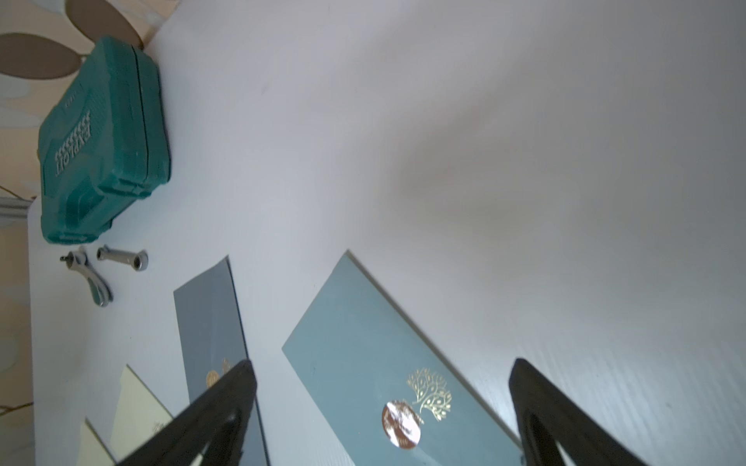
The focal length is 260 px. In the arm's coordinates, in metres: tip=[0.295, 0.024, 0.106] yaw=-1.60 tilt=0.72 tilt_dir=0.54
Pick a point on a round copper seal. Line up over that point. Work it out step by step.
Round copper seal: pixel (400, 419)
Spot straight below the gripper: (439, 323)
Error right in the image: about -0.030 m
Error up in the image: about -0.067 m
Image right, in the arm's axes = (cos(yaw), sin(yaw)) = (cos(-1.60), sin(-1.60)) = (-0.029, -1.000)
Image up, in the arm's axes = (-sin(yaw), cos(yaw)) = (1.000, -0.029)
Move = error right * image right + error up * image up = -0.030 * (-0.029, -1.000) + (-0.067) * (1.000, -0.029) = (-0.066, 0.032) m
New position = tip + move = (0.295, 0.024) + (-0.066, 0.032) = (0.229, 0.056) m
Distance to move = sqrt((-0.066)^2 + 0.032^2) = 0.073 m
Lined up to begin with (within 0.02 m)? 0.073 >= 0.02, so no
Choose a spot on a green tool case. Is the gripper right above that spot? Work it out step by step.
Green tool case: pixel (105, 159)
Spot straight below the gripper: (439, 323)
Error right in the image: about -0.382 m
Error up in the image: about 0.150 m
Image right, in the arm's axes = (cos(yaw), sin(yaw)) = (cos(-1.60), sin(-1.60)) = (-0.029, -1.000)
Image up, in the arm's axes = (-sin(yaw), cos(yaw)) = (1.000, -0.029)
Move = error right * image right + error up * image up = -0.382 * (-0.029, -1.000) + 0.150 * (1.000, -0.029) = (0.161, 0.378) m
New position = tip + move = (0.295, 0.024) + (0.161, 0.378) = (0.456, 0.402) m
Distance to move = sqrt(0.161^2 + 0.378^2) = 0.411 m
Lined up (within 0.02 m)? 0.411 >= 0.02, so no
